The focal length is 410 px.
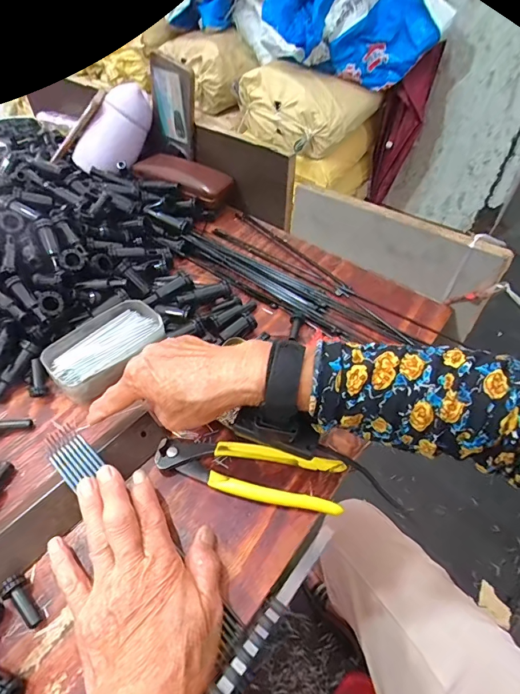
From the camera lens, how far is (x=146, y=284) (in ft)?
1.585

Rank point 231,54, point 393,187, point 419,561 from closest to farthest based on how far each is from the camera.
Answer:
1. point 419,561
2. point 231,54
3. point 393,187

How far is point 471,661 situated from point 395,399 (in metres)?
0.339

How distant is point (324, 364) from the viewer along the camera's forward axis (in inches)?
11.34

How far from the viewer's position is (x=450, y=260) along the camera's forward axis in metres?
0.463

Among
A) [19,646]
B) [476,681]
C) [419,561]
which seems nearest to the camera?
[19,646]

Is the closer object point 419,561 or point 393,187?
point 419,561

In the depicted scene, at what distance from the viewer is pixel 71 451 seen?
1.130 feet

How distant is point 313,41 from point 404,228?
40.54 inches

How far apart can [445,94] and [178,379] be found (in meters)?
1.496

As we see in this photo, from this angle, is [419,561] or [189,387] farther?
[419,561]

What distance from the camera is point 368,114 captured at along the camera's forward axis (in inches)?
53.67

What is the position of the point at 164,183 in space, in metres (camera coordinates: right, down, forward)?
(-0.137, -0.236, 0.587)

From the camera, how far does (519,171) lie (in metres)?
1.315

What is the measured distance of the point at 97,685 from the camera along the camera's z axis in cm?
25.7

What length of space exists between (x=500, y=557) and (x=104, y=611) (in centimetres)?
103.3

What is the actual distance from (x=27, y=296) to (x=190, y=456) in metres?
0.250

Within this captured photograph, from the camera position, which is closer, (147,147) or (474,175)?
(147,147)

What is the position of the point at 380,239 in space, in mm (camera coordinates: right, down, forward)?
(150, -133, 506)

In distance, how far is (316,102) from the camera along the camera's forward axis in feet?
4.124

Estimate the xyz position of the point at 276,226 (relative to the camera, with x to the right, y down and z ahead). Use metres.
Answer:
(0.025, -0.178, 0.599)

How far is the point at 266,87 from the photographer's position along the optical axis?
4.306 feet

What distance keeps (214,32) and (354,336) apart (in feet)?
4.912
